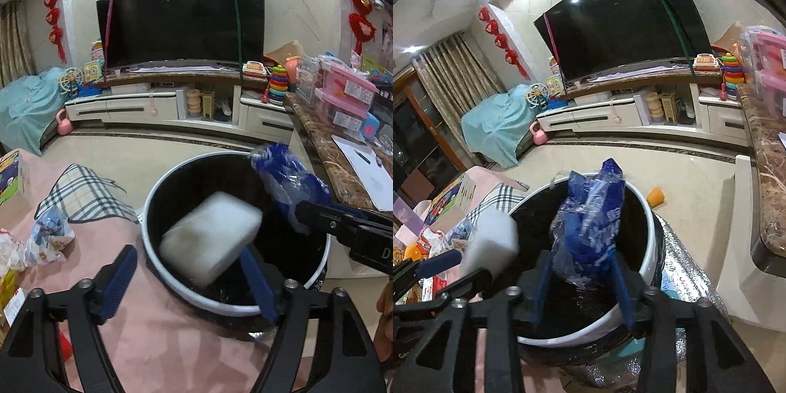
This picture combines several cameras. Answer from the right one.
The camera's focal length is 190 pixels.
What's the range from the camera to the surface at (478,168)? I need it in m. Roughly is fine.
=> 0.63 m, roughly.
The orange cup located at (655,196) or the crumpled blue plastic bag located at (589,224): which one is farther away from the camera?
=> My answer is the orange cup.
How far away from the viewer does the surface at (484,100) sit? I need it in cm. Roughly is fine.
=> The depth is 199 cm.
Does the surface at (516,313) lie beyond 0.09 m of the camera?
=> No.
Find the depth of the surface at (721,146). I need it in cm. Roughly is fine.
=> Its depth is about 83 cm.
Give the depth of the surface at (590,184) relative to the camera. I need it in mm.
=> That's 139 mm.
